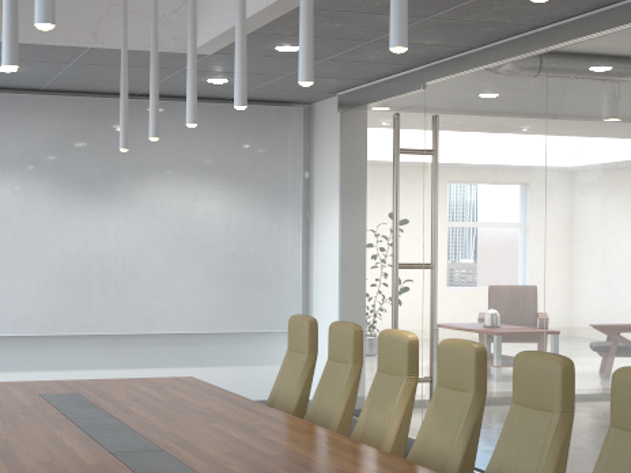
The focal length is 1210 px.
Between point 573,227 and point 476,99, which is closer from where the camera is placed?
point 573,227

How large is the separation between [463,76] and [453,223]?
1.22 metres

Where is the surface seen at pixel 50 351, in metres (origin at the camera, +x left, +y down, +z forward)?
(2.77, 1.20, 12.51)

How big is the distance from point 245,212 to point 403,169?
2.50 m

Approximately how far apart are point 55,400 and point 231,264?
5466mm

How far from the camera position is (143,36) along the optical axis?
964 cm

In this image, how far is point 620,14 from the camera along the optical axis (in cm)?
801

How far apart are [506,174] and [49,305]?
207 inches

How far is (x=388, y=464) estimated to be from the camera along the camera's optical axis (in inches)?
216

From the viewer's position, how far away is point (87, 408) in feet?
23.9

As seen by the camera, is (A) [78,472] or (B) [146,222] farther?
(B) [146,222]

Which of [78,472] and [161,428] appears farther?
[161,428]

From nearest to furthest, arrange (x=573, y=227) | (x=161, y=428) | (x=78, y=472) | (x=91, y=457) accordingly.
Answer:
(x=78, y=472) < (x=91, y=457) < (x=161, y=428) < (x=573, y=227)

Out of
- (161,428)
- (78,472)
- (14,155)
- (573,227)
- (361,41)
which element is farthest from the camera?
(14,155)

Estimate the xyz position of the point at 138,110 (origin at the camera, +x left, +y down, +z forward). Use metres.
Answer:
(1.87, -1.32, 12.65)

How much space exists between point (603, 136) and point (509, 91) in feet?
4.35

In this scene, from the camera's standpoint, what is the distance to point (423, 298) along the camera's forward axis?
1072 cm

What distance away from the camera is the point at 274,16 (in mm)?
8428

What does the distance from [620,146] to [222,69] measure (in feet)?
13.8

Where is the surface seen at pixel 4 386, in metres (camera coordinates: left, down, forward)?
(2.19, 1.06, 8.37)

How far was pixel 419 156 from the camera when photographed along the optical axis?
1084cm

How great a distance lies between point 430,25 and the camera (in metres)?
8.80

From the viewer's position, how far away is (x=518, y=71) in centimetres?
925
